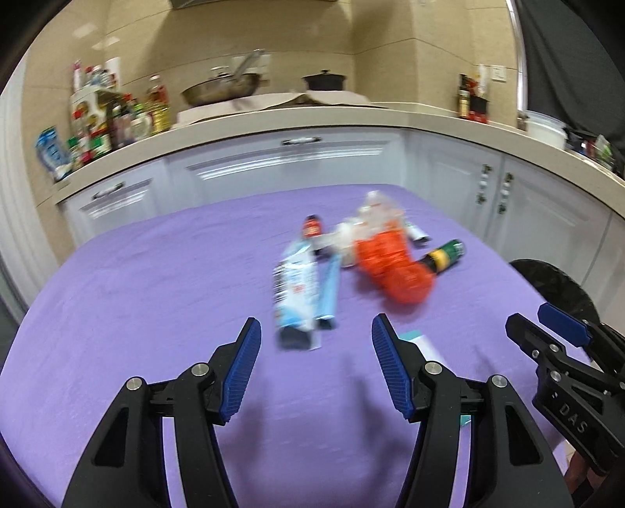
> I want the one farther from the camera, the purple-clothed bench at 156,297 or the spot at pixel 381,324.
The purple-clothed bench at 156,297.
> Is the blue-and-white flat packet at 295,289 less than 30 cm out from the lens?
Yes.
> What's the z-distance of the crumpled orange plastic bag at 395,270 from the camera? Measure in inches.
6.8 in.
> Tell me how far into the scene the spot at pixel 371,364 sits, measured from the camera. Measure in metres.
0.155 m.
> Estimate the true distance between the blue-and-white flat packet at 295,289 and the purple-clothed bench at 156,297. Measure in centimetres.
15.7 cm.
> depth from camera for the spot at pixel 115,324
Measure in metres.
0.181 m.
